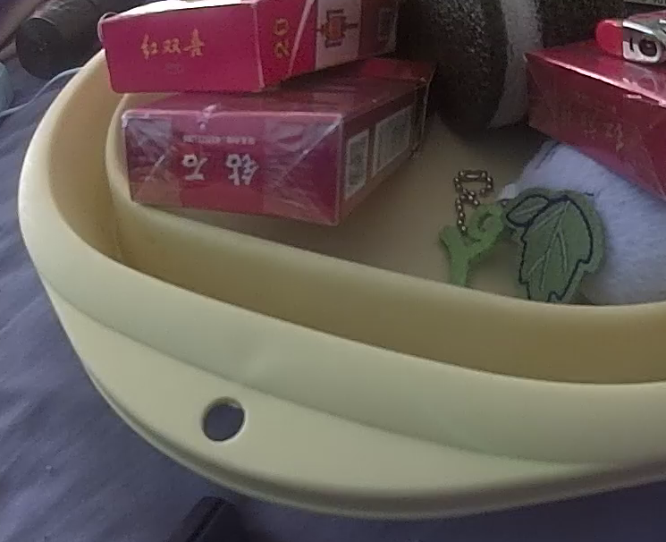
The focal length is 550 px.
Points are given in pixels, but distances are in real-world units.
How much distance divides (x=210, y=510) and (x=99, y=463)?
1.68 inches

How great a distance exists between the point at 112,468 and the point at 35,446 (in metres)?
0.03

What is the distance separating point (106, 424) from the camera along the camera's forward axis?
130 millimetres

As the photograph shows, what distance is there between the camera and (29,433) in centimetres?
13.1

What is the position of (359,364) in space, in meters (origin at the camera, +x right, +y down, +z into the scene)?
(0.003, 0.012, 0.068)

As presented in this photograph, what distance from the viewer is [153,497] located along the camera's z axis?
116mm

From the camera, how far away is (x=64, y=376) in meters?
0.14

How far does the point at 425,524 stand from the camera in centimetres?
10.3

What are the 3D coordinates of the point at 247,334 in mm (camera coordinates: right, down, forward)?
(-12, 8, 73)

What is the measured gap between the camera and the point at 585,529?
0.313 feet

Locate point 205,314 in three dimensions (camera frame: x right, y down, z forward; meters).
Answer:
(-0.018, 0.006, 0.076)

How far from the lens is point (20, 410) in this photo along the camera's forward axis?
0.14 metres

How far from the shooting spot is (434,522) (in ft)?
0.34

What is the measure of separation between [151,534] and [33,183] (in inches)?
3.17

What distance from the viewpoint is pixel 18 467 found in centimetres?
12.5
